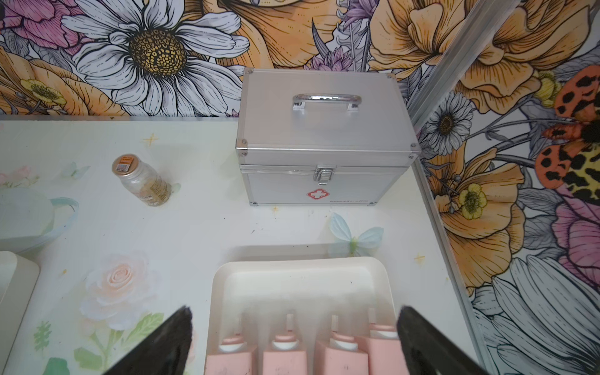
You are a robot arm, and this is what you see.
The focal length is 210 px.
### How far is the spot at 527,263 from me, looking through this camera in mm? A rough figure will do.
In this image, the depth of the spot at 527,263 is roughly 325 millimetres.

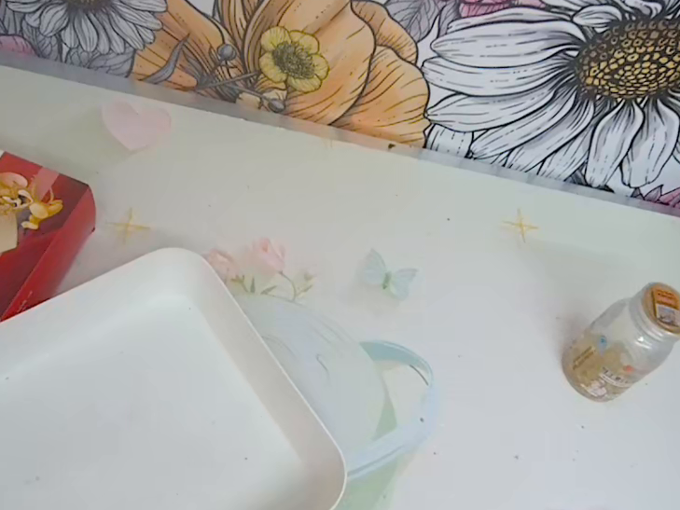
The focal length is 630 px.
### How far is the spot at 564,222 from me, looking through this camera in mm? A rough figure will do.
In this image, the depth of the spot at 564,222 is roughly 576 millimetres.

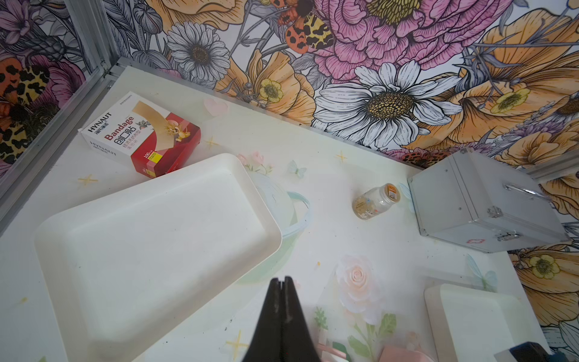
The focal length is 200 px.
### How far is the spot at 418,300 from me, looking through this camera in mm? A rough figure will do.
In this image, the depth of the spot at 418,300 is roughly 431 millimetres.

